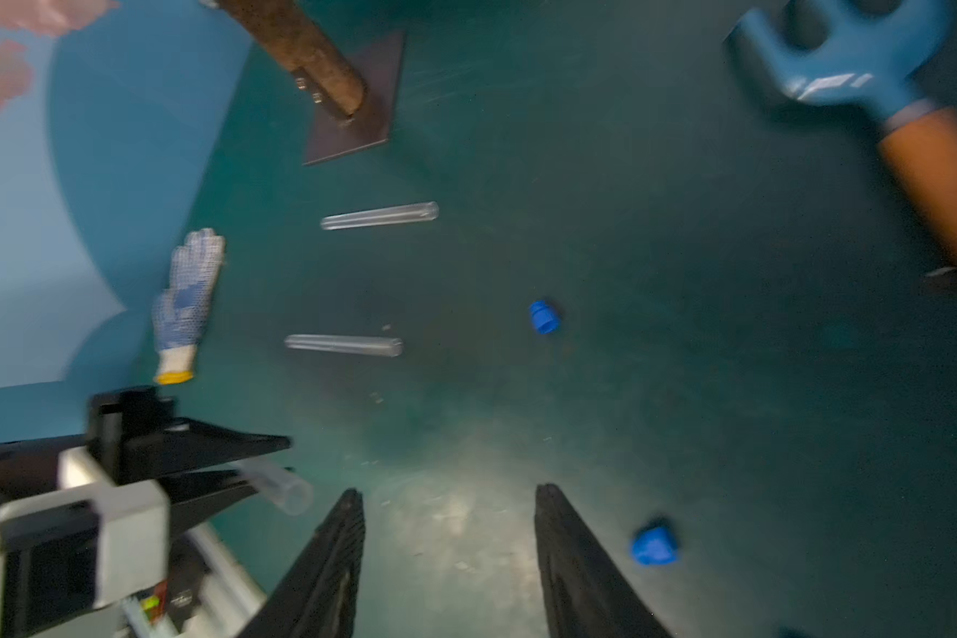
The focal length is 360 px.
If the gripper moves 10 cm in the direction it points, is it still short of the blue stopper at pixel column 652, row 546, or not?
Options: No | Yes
No
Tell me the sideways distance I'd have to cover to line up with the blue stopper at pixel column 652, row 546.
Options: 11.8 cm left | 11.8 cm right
11.8 cm right
